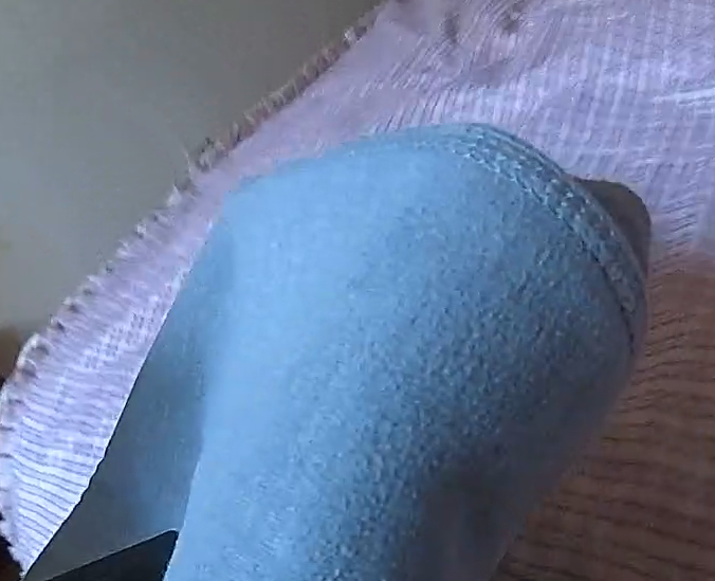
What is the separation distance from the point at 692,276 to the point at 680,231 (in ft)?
0.101

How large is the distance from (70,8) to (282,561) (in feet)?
5.863

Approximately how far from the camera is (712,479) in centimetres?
15.8

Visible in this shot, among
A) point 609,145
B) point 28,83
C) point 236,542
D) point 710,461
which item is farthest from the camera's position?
point 28,83

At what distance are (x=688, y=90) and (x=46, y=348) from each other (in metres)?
0.531

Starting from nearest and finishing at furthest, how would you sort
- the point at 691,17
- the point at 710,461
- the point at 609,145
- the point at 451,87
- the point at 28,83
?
the point at 710,461
the point at 609,145
the point at 691,17
the point at 451,87
the point at 28,83

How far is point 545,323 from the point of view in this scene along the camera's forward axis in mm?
80

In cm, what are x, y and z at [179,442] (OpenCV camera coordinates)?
(-3.7, 3.2, 13.0)

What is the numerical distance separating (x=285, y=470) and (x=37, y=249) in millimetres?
1565

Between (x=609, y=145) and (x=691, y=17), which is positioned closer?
(x=609, y=145)

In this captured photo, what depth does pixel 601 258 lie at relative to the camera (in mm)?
82

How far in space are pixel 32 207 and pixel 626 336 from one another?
5.205ft

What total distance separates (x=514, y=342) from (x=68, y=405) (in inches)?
16.32

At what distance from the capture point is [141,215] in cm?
162.3

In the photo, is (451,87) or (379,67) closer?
(451,87)

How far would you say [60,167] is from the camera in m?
1.483

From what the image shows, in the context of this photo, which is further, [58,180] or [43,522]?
[58,180]

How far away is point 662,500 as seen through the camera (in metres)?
0.162

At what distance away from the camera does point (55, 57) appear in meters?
1.474

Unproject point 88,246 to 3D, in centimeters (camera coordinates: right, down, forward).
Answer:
(-65.7, -13.2, 152.4)

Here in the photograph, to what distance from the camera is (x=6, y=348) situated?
1.377 meters

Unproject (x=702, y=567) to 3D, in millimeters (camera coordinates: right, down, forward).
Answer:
(93, 63, 140)

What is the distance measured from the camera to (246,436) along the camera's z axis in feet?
0.262
